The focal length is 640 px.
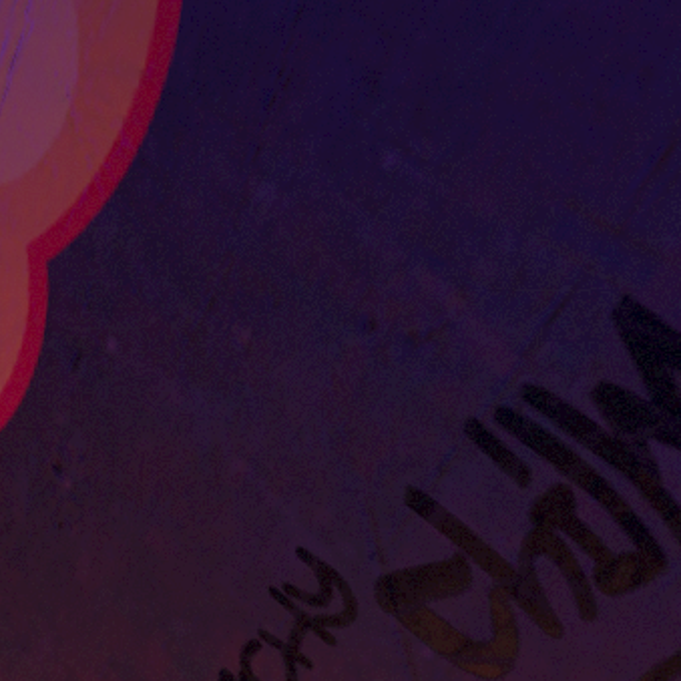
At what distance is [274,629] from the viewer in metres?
1.96

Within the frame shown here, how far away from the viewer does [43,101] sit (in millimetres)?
2169

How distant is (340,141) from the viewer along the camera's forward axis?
5.87 feet

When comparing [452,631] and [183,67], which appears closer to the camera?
[452,631]

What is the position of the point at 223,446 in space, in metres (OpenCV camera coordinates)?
(-0.37, 0.34, 1.99)

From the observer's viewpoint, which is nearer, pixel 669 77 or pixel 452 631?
pixel 669 77

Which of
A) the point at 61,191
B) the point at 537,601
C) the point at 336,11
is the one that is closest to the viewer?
the point at 537,601

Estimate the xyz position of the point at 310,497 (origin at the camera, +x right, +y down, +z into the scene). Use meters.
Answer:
(-0.10, 0.47, 1.89)

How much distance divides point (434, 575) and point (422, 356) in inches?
23.8

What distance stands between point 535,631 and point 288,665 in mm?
769

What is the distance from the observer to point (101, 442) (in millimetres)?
2173

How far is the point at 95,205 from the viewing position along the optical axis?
2.12 m

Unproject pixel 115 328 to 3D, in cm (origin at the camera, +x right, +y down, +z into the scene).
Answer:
(-77, -4, 212)

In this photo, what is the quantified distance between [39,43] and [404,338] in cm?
161

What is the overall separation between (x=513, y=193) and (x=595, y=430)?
607 millimetres

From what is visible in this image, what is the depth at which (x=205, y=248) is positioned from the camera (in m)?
1.97

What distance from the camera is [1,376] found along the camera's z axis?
7.66ft

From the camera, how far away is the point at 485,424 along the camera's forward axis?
5.55 feet

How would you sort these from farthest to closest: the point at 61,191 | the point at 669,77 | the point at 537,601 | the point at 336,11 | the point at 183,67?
the point at 61,191 > the point at 183,67 > the point at 336,11 > the point at 537,601 > the point at 669,77

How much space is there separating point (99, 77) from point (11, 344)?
3.29ft

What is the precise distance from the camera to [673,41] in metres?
1.50

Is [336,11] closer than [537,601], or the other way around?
[537,601]

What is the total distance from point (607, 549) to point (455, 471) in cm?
40
